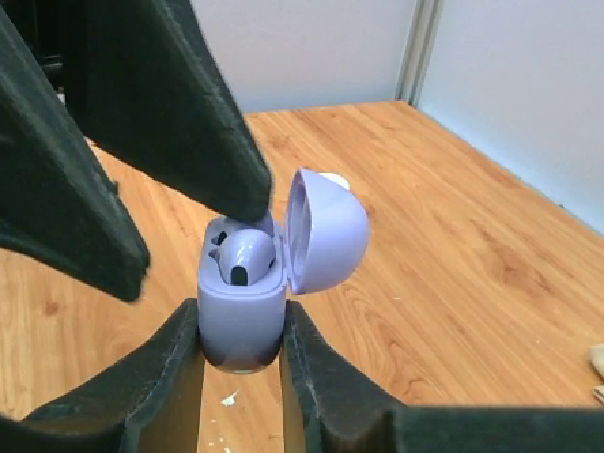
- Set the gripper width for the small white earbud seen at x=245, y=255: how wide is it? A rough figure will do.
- 13 millimetres
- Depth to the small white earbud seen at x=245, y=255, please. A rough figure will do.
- 118 millimetres
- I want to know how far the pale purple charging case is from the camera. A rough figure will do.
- 112 millimetres
